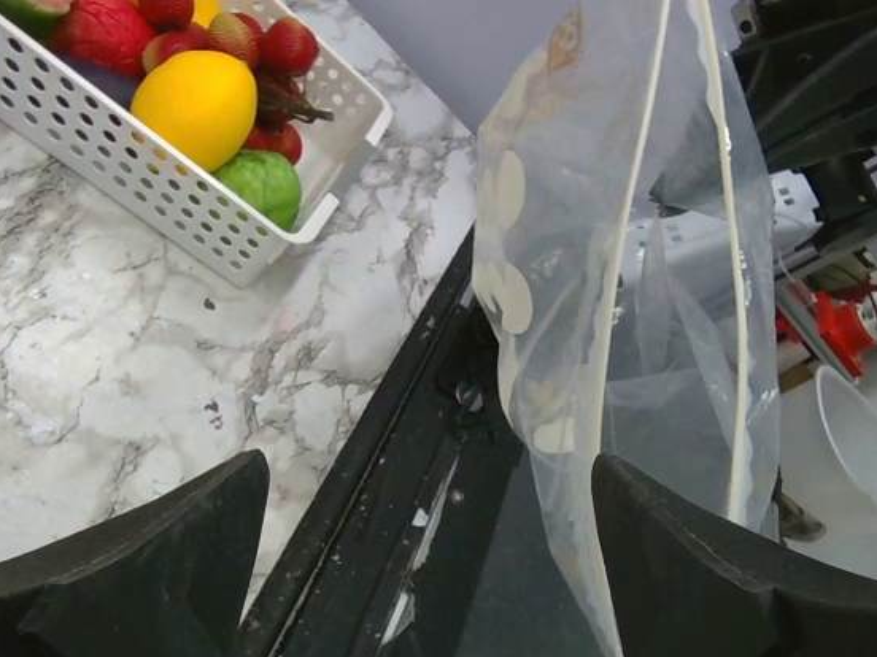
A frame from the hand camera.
Alignment check: must the food located at (262, 178) move left or right in the picture to be in line with the fixed gripper?
A) right B) left
Answer: A)
If the robot moves its gripper to the right, does the gripper move away from the yellow lemon located at (199, 99)?
A) Yes B) No
Answer: A)
Would the fingertips end up beyond the food located at (262, 178) if the gripper moved forward exactly 10 cm?
A) No B) Yes
Answer: A)
